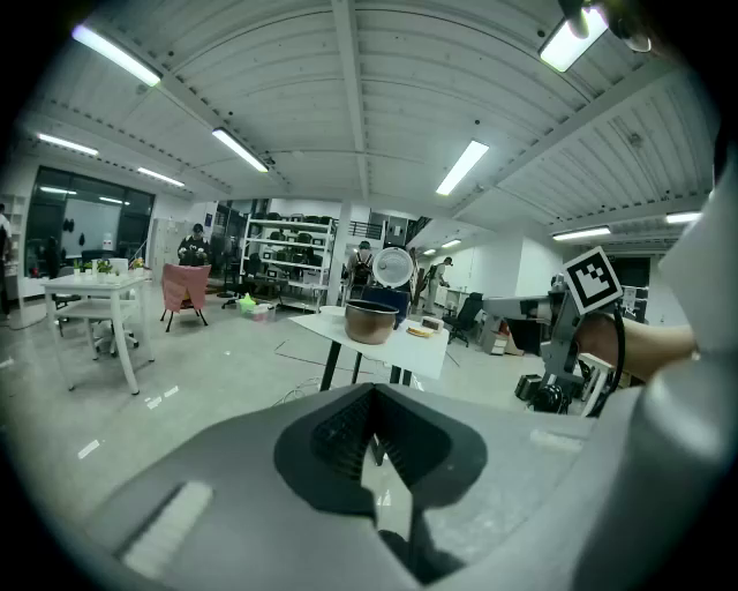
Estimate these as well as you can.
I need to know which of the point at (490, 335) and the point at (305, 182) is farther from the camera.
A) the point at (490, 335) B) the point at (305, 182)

B) the point at (305, 182)

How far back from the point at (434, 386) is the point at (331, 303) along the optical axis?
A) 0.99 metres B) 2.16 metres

B) 2.16 metres

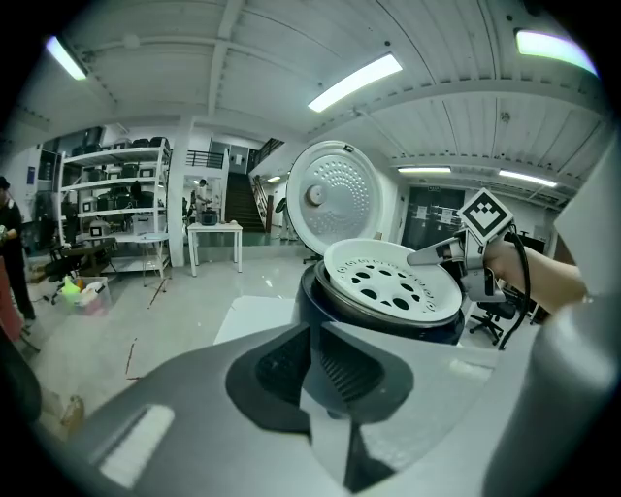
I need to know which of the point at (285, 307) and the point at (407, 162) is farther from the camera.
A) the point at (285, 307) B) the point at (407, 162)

B) the point at (407, 162)

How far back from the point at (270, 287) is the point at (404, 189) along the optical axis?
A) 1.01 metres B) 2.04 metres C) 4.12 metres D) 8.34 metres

B) 2.04 metres

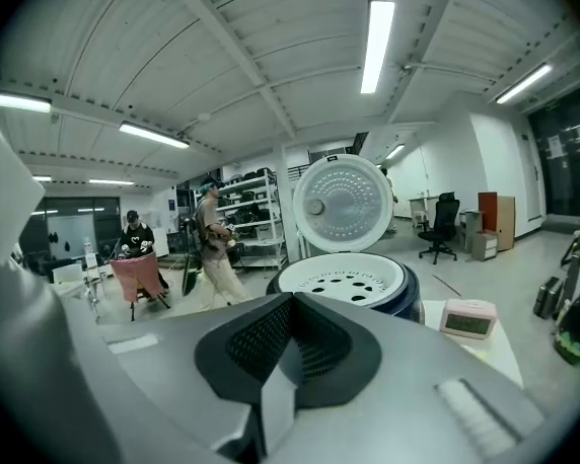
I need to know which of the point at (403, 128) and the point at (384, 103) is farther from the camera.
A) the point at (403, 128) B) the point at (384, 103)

A) the point at (403, 128)

